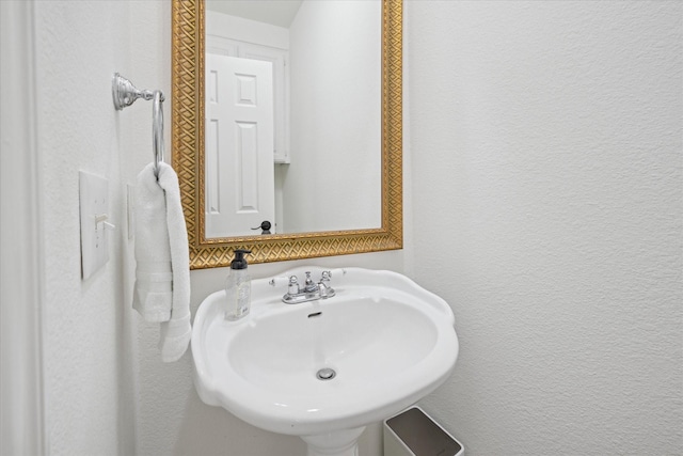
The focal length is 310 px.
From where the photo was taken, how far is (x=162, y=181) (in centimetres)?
54

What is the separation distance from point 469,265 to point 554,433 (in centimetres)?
44

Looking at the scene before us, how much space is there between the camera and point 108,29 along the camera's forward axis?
21.0 inches

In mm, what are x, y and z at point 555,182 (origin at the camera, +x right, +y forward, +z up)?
(490, 715, 105)

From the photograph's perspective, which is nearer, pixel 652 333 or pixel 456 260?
pixel 652 333

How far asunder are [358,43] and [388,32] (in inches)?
4.6

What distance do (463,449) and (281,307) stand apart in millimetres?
703

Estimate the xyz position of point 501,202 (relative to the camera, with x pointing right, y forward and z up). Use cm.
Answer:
(43, 84, 7)

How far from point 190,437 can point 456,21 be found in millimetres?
1464

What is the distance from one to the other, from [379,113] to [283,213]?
0.51 m

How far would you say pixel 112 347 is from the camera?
21.0 inches

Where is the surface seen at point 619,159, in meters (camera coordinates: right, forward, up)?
(0.55, 0.61, 0.13)

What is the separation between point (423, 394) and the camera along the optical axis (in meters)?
0.57

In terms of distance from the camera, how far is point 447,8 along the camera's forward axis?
38.8 inches

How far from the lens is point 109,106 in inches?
21.1

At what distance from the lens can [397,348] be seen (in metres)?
0.88

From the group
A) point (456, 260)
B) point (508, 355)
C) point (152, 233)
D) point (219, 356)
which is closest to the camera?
point (152, 233)

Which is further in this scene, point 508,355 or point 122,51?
point 508,355

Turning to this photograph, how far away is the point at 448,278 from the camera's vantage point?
1023mm

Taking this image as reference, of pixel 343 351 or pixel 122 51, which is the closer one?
pixel 122 51

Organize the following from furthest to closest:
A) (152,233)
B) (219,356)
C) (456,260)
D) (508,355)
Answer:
(456,260), (508,355), (219,356), (152,233)

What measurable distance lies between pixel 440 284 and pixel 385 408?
0.61 m

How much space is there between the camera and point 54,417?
269 mm
